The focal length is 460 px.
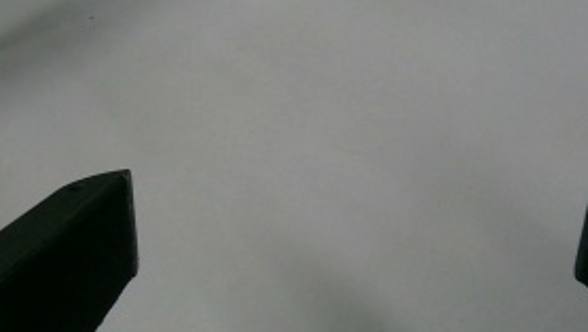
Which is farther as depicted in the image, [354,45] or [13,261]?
[354,45]

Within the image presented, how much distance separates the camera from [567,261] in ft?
0.492

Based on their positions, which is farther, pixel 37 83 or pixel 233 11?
pixel 37 83

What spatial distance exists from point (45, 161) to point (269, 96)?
5.70 inches

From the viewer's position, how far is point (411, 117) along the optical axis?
210 millimetres

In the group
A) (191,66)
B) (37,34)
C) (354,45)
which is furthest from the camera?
(37,34)

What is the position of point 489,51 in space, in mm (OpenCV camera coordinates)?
(95, -55, 217)

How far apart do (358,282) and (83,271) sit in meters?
0.113

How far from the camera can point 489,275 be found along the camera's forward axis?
0.511ft

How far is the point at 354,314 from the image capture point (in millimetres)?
164

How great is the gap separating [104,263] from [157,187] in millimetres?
157

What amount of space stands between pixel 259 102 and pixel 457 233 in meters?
0.129

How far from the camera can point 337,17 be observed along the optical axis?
0.275 metres

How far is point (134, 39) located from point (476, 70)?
24.6 centimetres

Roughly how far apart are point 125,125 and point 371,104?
0.488ft

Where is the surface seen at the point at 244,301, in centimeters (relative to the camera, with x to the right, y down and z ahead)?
(-1.9, 5.3, 18.1)

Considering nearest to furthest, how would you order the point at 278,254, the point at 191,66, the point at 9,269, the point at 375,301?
the point at 9,269, the point at 375,301, the point at 278,254, the point at 191,66

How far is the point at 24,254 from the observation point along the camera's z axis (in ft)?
0.216

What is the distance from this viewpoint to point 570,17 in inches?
8.43

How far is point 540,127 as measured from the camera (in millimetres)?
183

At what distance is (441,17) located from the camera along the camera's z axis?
0.804ft

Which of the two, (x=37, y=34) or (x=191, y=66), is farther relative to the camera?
(x=37, y=34)

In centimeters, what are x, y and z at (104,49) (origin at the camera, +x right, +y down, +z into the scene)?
(-14.2, -8.8, 34.6)
